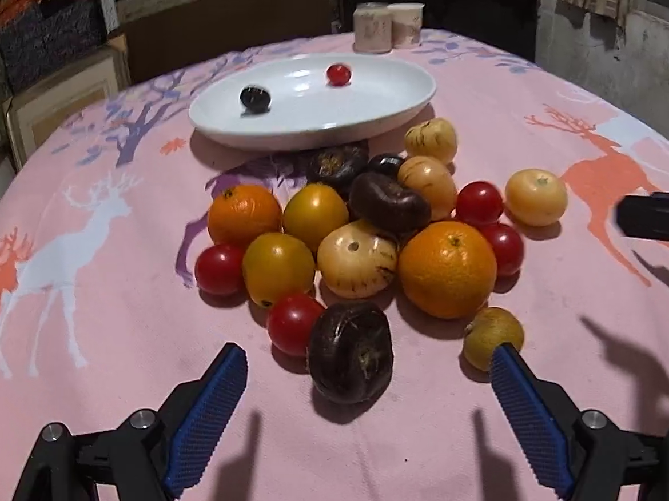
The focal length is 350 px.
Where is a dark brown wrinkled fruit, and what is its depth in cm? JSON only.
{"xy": [351, 357], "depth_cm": 12.5}
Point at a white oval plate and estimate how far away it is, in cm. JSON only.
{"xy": [387, 92], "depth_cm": 37.3}
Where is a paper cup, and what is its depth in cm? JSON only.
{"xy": [406, 14], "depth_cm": 50.9}
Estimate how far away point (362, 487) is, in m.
0.114
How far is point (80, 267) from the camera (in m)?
0.195
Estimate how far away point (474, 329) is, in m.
0.145
